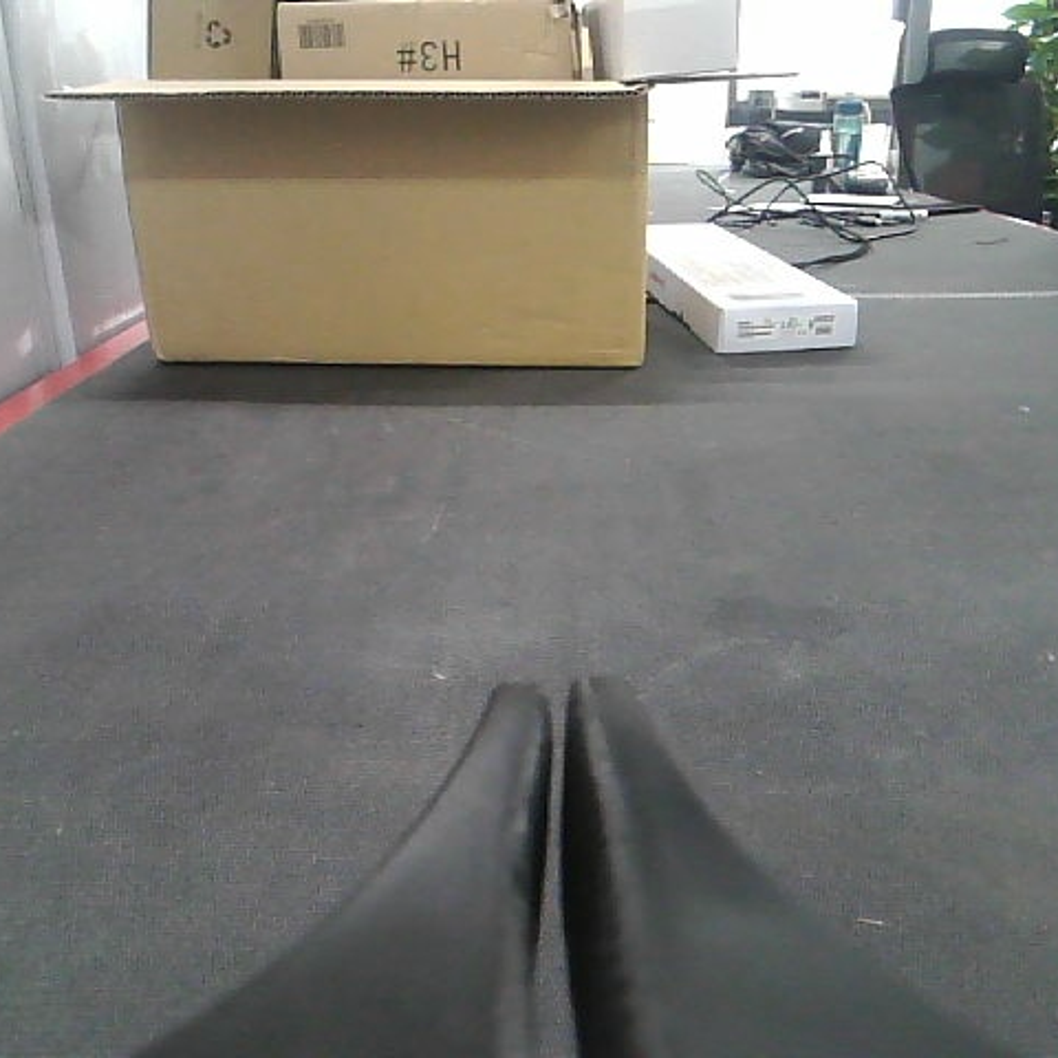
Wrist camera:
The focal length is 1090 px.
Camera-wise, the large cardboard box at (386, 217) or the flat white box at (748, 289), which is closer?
large cardboard box
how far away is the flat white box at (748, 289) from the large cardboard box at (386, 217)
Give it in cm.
37.4
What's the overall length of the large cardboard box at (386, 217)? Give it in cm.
43.6
